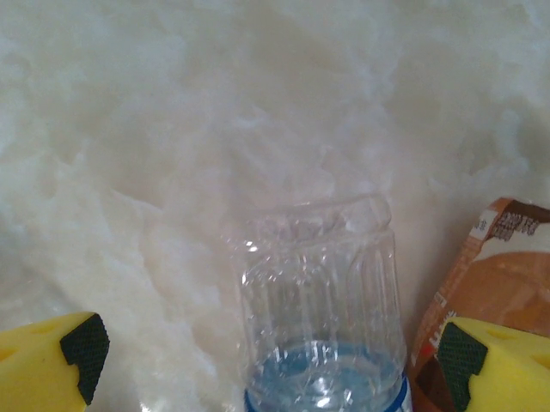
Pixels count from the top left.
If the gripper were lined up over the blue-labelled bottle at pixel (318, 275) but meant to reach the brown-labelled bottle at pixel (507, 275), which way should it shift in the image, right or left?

right

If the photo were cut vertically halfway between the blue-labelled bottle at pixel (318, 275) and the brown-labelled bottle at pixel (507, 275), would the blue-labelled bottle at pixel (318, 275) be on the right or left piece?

left

